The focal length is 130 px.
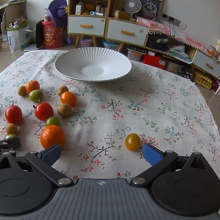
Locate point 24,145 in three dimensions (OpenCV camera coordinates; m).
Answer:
(-0.153, 0.063, 0.183)

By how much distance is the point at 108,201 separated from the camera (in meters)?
0.042

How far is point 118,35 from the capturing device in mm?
1042

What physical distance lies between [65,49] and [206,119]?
1.368 m

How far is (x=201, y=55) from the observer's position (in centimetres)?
95.7

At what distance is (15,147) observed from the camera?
0.529 feet

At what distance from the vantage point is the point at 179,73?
1.226 metres

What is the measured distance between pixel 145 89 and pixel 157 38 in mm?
942

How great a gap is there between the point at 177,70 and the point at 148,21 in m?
0.623

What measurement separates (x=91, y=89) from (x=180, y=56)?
116.1 centimetres

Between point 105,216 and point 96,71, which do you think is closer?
point 105,216

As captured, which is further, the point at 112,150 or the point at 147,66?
the point at 147,66

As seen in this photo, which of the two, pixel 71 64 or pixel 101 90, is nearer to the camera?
pixel 101 90

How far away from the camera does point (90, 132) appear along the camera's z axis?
22.8 centimetres

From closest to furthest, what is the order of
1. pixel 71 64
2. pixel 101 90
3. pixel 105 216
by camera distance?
pixel 105 216, pixel 101 90, pixel 71 64

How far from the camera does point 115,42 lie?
115.8 cm

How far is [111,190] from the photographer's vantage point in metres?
0.049

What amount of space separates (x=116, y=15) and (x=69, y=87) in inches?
40.07

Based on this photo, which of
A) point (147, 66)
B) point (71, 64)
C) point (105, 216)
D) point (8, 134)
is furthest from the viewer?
point (147, 66)

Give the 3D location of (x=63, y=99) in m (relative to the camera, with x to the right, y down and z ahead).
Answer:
(-0.095, -0.022, 0.248)

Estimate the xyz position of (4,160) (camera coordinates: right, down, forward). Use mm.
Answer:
(-72, 34, 58)

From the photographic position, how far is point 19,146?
0.570 feet

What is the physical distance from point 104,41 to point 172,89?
1047mm
